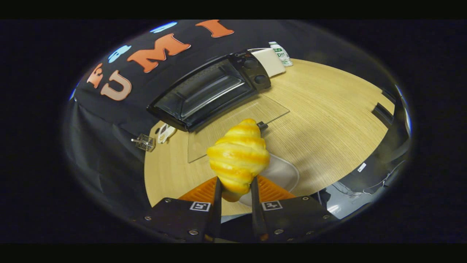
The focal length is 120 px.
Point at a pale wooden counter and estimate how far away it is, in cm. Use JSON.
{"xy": [328, 120], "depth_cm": 20.1}
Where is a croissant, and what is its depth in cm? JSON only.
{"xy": [239, 156], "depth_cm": 11.7}
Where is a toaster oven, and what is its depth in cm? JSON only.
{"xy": [209, 89], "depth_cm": 38.4}
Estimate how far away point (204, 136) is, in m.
0.368
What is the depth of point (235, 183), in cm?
11.7
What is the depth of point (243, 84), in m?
0.313
